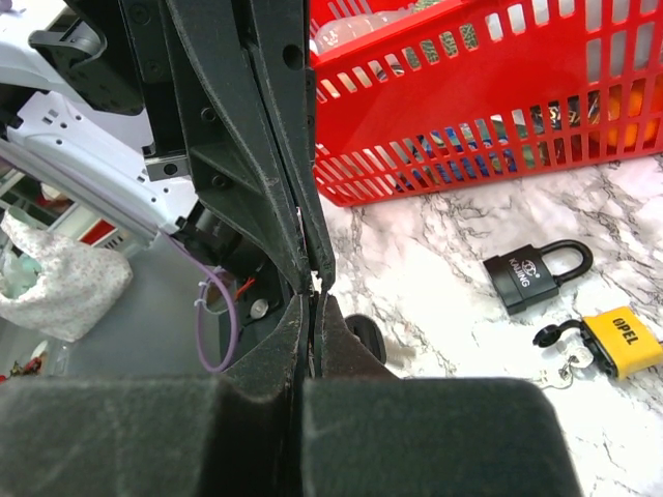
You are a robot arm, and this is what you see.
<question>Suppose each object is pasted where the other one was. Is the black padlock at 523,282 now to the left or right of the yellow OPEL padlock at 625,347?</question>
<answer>right</answer>
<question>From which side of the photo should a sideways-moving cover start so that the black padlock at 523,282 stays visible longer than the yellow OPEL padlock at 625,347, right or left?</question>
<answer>right</answer>
